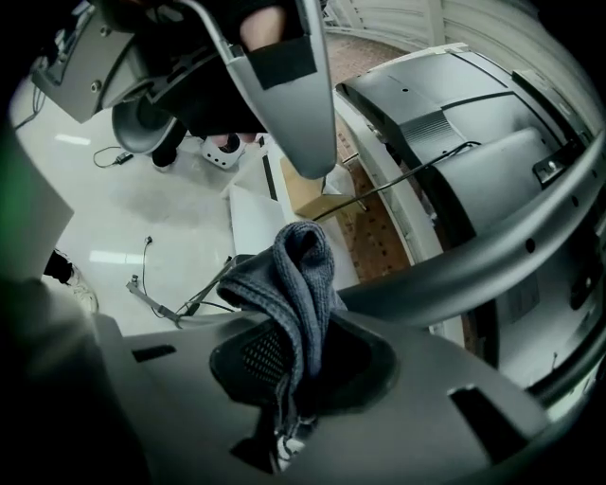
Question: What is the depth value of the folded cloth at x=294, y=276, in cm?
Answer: approx. 7.7 centimeters

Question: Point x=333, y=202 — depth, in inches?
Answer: approx. 22.0 inches

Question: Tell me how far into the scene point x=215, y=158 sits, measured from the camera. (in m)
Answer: approx. 0.978 meters

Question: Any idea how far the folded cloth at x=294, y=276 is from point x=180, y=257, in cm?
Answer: approx. 89.8 centimeters

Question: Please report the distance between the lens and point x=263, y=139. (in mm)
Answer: approx. 1845 millimeters

